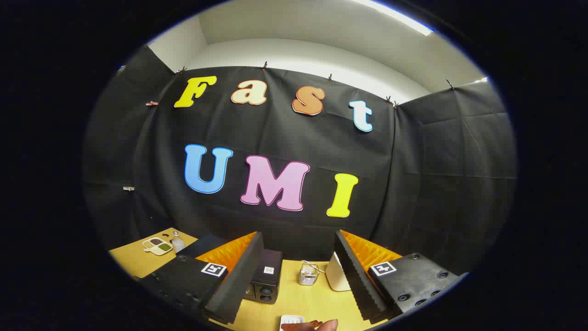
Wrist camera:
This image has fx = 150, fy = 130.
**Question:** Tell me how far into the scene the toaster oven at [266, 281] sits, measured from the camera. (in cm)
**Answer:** ~29.9 cm.

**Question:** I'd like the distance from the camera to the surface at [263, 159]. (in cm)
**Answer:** ~79.4 cm.

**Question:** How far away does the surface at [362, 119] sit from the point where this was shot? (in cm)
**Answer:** ~86.5 cm.

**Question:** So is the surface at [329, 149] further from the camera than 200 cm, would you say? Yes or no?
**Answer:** No.

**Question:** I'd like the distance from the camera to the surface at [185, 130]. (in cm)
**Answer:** ~72.0 cm.

